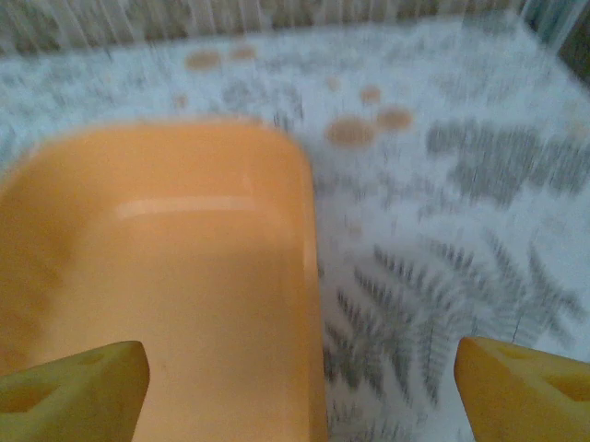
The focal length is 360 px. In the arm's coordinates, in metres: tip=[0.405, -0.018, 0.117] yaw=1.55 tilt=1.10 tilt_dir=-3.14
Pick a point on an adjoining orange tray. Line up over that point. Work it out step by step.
Adjoining orange tray: at (164, 235)
Spot straight below the gripper: (306, 389)
Error right in the image ≈ -0.090 m
Error up in the image ≈ 0.107 m
Image right, in the arm's axes = (cos(yaw), sin(yaw)) = (cos(1.55), sin(1.55)) = (0.021, 1.000)
Image up, in the arm's axes = (-sin(yaw), cos(yaw)) = (-1.000, 0.021)
Move = error right × image right + error up × image up = -0.090 × (0.021, 1.000) + 0.107 × (-1.000, 0.021) = (-0.109, -0.088) m
New position = tip + move = (0.405, -0.018) + (-0.109, -0.088) = (0.296, -0.106) m
Distance to move = √((-0.109)² + (-0.088)²) = 0.140 m
Lined up before the move (within 0.02 m)? 0.140 ≥ 0.02, so no
